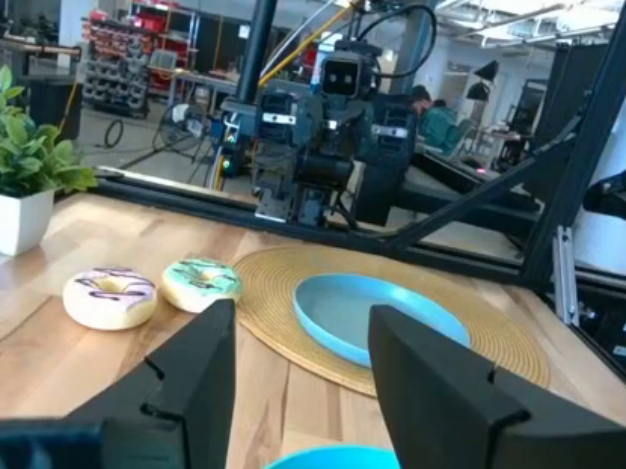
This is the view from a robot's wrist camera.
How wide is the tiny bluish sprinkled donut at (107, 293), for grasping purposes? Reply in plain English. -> To fit around the tiny bluish sprinkled donut at (107, 293), the fingers should spread 7.4 cm.
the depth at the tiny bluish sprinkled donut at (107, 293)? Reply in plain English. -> Along the camera's viewing axis, the tiny bluish sprinkled donut at (107, 293) is 40.4 cm out.
